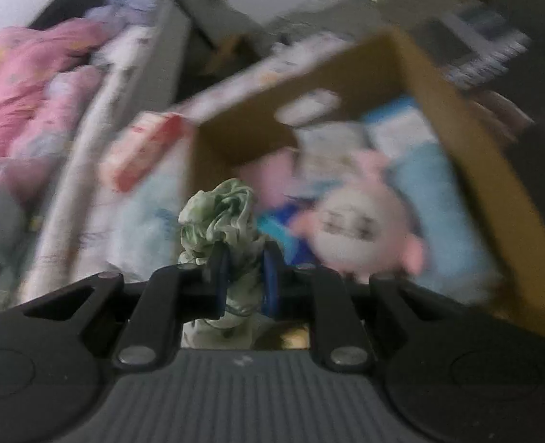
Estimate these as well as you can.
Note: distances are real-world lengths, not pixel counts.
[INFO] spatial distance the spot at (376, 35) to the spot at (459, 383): 417 millimetres
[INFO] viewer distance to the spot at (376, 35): 376 millimetres
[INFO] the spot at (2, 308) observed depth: 627 millimetres
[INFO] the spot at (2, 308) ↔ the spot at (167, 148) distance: 531 millimetres
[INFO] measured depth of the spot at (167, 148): 696 millimetres
